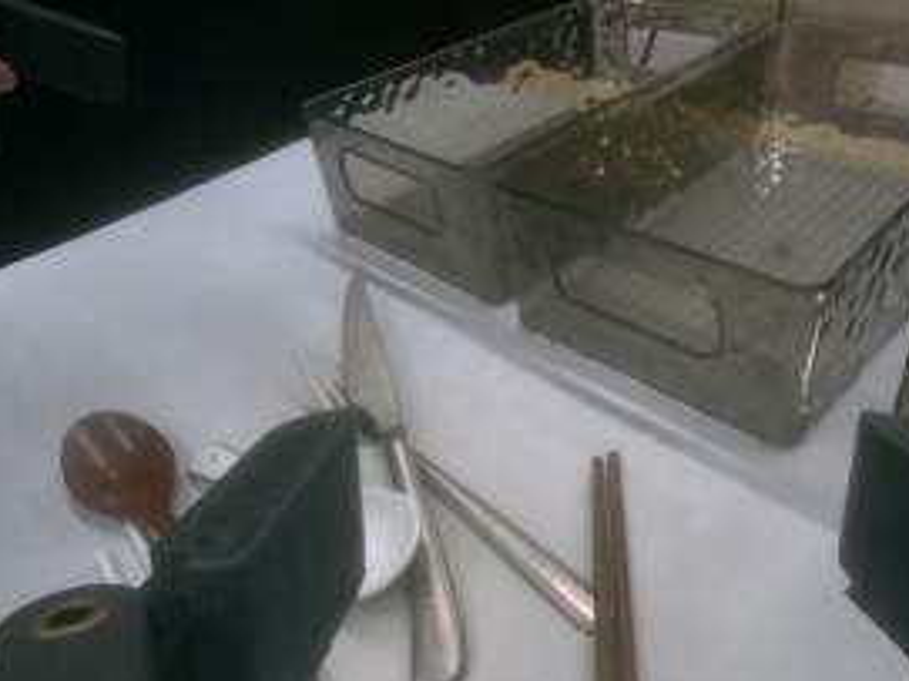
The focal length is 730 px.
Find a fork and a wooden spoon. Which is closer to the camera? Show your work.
Fork: at (535, 561), depth ≈ 25.9 cm
Wooden spoon: at (119, 457), depth ≈ 28.9 cm
Depths: 25.9 < 28.9
Closer to the camera: fork
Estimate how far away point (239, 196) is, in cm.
51.8
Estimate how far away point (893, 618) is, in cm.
8.6
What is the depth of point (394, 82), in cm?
44.8
